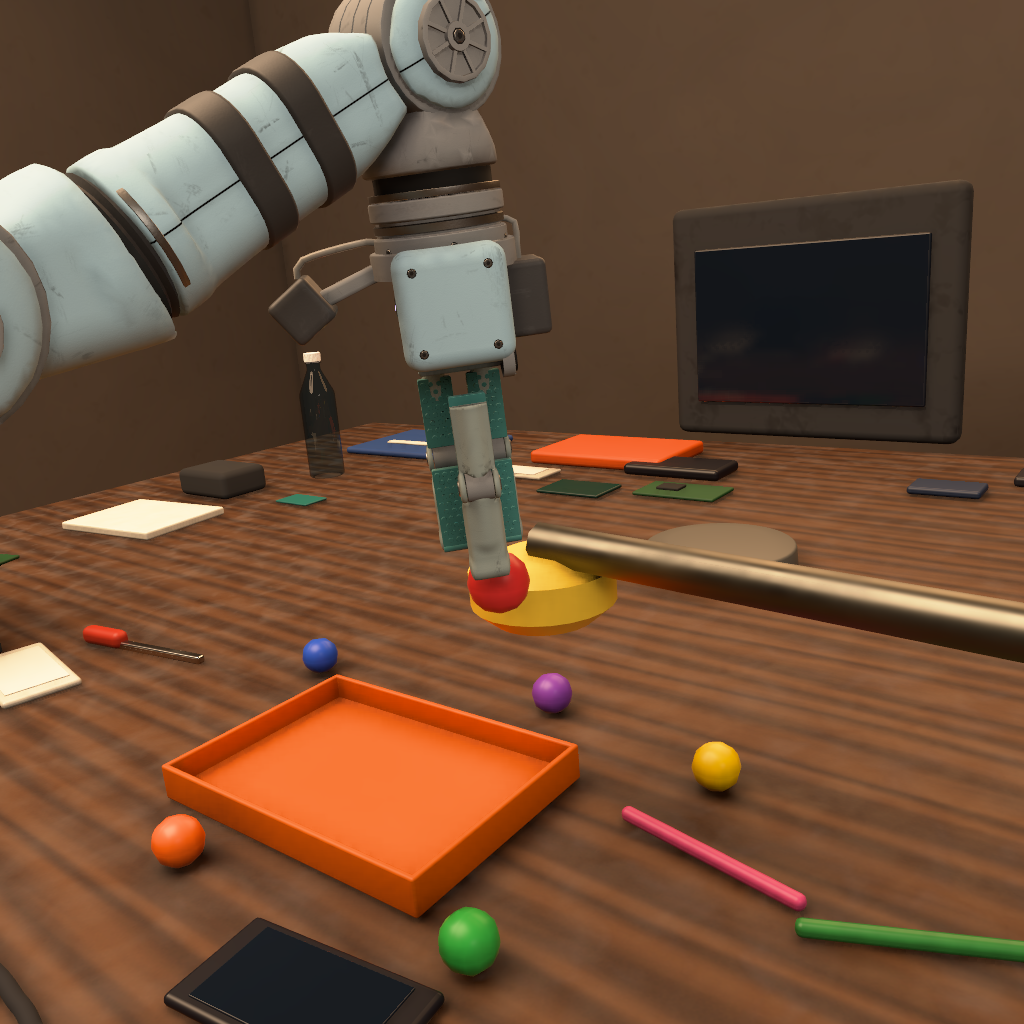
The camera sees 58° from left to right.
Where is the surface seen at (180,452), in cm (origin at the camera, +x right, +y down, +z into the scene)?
(-124.5, -22.4, 346.4)

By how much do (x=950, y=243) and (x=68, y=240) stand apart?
1566 millimetres

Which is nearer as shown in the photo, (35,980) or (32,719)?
(35,980)

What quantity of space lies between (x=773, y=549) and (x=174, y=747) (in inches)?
26.35

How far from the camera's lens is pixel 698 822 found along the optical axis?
0.62 m

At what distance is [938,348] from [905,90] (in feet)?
3.36

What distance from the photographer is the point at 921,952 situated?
0.50 m

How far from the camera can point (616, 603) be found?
1028 mm

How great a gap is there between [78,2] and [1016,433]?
3.13m

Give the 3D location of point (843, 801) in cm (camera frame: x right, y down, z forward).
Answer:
(22.8, 19.9, 63.4)

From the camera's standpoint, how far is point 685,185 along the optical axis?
8.733 ft

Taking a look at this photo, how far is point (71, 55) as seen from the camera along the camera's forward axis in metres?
3.01

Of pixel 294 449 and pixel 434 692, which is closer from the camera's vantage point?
pixel 434 692

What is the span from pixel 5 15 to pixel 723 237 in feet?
8.01

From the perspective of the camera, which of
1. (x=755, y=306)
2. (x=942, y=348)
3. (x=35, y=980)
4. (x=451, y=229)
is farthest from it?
(x=755, y=306)

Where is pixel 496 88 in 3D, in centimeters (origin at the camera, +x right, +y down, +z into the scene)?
(-5.0, -135.8, 295.7)

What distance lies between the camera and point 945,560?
3.537 feet

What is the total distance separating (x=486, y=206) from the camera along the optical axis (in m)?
0.42

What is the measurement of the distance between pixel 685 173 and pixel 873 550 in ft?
6.01

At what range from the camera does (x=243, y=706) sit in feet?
2.79

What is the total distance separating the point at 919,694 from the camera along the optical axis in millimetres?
772

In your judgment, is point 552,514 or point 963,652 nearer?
point 963,652

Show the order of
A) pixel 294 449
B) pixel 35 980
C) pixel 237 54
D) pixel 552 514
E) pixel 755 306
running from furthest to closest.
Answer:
pixel 237 54 > pixel 294 449 > pixel 755 306 > pixel 552 514 > pixel 35 980
